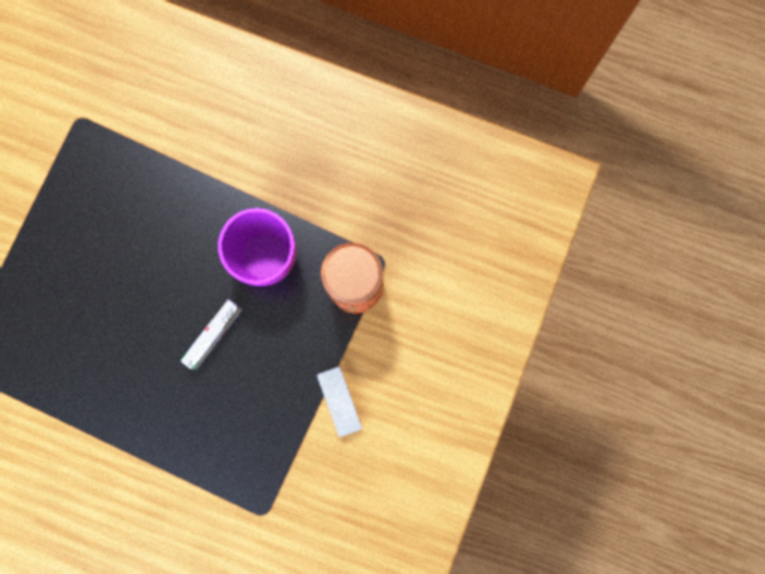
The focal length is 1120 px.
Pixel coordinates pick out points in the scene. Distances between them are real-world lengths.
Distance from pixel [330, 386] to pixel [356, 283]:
6.0 inches
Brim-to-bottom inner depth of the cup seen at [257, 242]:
3.2 inches
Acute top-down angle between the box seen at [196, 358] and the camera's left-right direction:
53 deg
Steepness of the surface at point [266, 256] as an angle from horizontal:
0 deg
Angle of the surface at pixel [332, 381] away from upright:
90 deg
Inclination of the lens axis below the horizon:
85 deg
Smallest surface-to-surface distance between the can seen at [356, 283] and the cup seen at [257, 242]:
1.3 inches
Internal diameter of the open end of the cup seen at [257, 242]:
2.5 inches
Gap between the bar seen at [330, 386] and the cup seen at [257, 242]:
3.8 inches
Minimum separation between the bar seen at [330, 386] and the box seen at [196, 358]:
3.8 inches
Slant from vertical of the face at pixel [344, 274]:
90 deg
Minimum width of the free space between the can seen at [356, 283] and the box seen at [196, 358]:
3.4 inches
